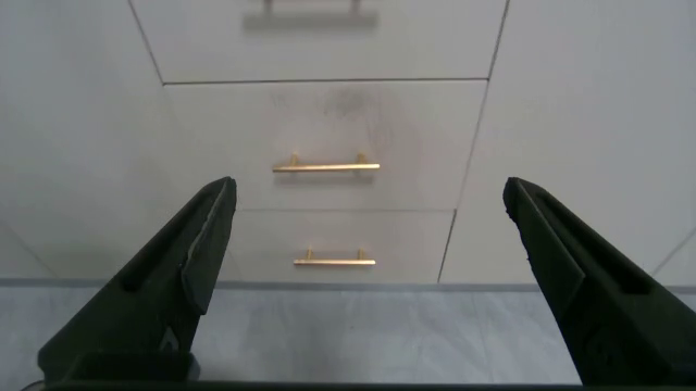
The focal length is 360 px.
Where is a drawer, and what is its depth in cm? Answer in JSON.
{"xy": [221, 41], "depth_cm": 42.4}
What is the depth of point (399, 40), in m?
0.424
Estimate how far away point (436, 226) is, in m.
0.657
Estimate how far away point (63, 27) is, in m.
0.412
